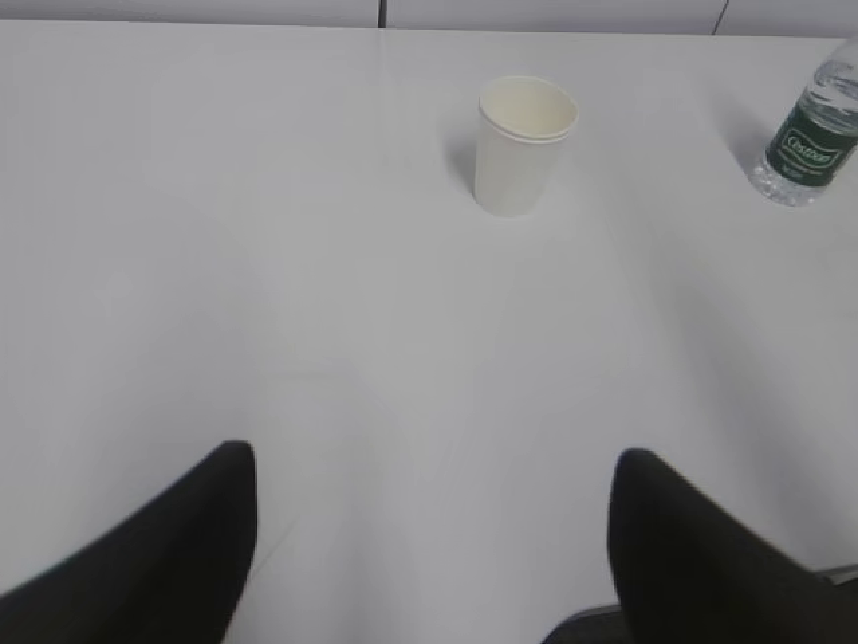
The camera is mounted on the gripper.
> Verify: width of the cup > 10 cm? Return a boolean.
False
> Is the bottle or is the cup the farther one from the camera?
The bottle.
> Along whichever side is longest, how long is the cup? Round it.
10 cm.
